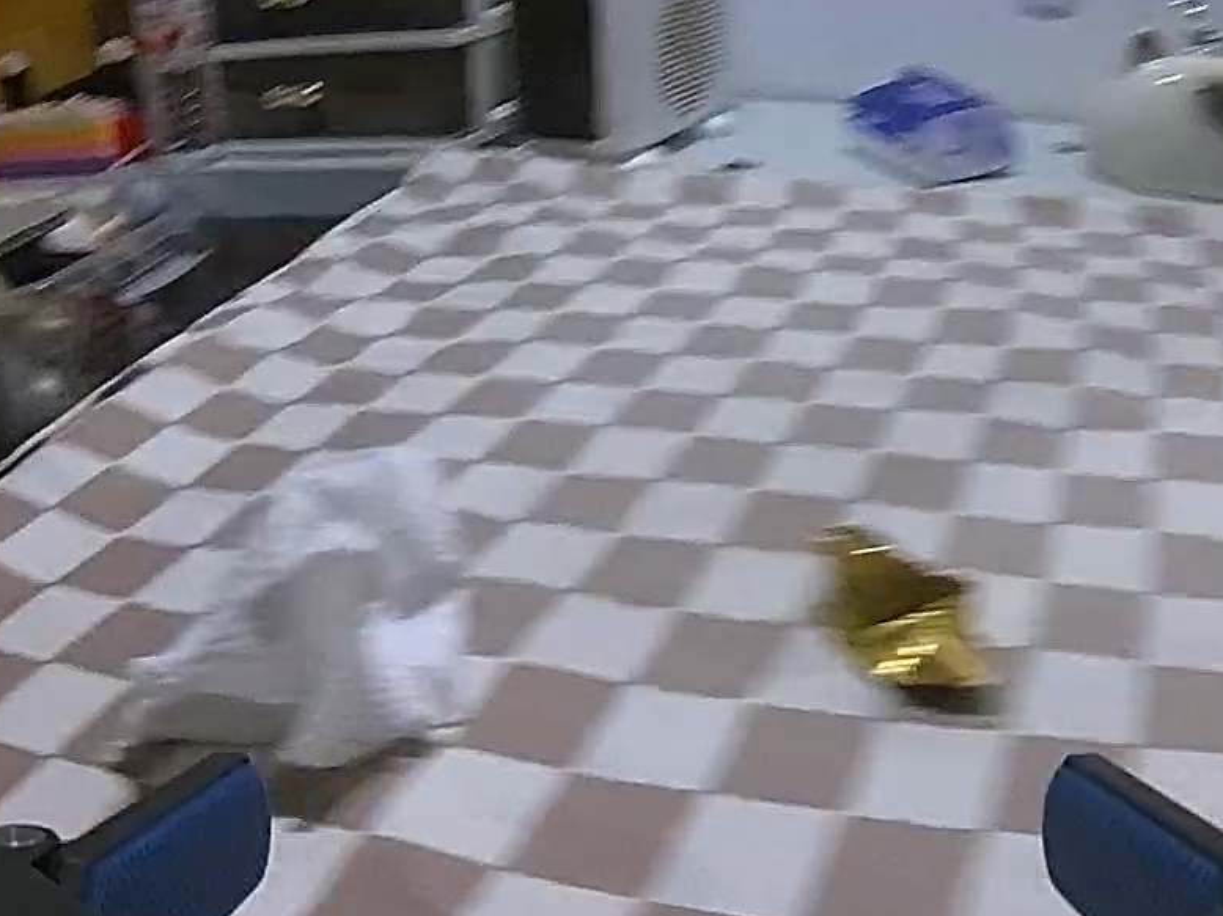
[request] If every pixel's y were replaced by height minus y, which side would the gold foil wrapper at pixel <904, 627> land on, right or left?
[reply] right
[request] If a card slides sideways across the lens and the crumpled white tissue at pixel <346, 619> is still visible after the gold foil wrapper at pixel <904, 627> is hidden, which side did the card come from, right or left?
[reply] right
